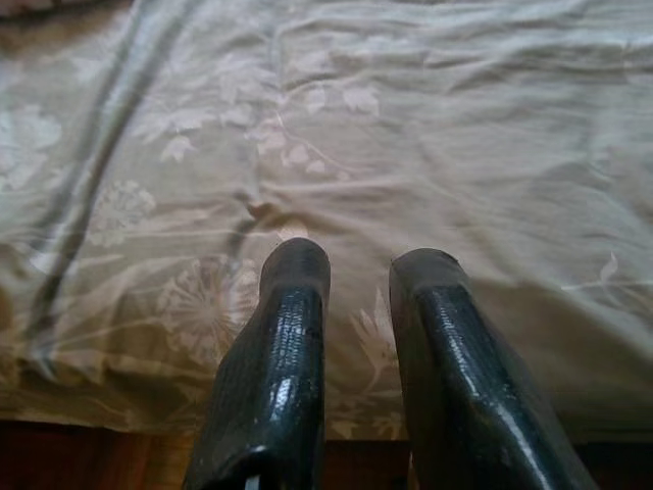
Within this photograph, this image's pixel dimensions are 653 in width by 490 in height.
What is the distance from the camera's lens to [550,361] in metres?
0.266

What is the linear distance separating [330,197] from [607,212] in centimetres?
20.3

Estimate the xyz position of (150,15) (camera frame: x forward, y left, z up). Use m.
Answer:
(0.447, 0.193, 0.255)

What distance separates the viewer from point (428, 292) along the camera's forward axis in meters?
0.070

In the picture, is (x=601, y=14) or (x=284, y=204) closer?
(x=284, y=204)

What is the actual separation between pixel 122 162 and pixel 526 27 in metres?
0.402

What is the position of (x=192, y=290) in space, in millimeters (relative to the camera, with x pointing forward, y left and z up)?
(296, 96, -32)

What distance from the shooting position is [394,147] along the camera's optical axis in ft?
1.106

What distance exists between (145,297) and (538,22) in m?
0.440

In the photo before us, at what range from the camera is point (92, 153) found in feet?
1.176

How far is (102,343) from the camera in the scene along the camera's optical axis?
29.8 cm

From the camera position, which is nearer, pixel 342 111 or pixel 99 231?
pixel 99 231

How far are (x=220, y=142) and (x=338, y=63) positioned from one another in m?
0.139

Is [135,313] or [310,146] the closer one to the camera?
[135,313]

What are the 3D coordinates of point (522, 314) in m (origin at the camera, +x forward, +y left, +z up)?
(0.268, -0.131, -0.045)

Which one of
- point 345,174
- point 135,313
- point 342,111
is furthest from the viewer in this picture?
point 342,111

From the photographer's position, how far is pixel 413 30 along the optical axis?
40.8cm

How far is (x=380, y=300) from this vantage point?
0.280 m

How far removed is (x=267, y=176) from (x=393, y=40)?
0.651 ft

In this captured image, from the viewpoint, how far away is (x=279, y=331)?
6.3 centimetres

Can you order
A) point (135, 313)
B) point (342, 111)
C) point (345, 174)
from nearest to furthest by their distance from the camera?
1. point (135, 313)
2. point (345, 174)
3. point (342, 111)

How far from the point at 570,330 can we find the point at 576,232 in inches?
2.79

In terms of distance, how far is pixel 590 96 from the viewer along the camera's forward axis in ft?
1.135
